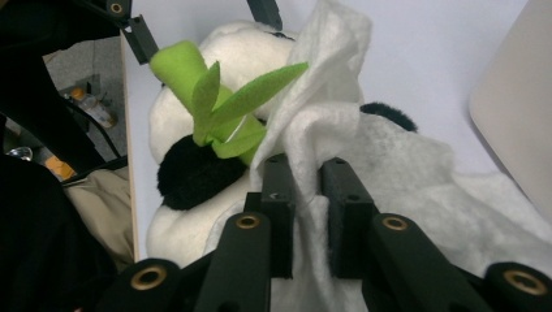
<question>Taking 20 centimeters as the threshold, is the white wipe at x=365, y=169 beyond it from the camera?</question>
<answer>nope</answer>
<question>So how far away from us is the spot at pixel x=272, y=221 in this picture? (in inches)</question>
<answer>2.9 inches</answer>
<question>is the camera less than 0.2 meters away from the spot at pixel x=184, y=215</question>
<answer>yep</answer>
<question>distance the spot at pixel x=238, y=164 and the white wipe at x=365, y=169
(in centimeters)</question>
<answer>5.3 centimeters</answer>
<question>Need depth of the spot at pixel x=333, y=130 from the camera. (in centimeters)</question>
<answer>10.0 centimeters</answer>
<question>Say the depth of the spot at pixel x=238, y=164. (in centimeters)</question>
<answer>12.0 centimeters</answer>
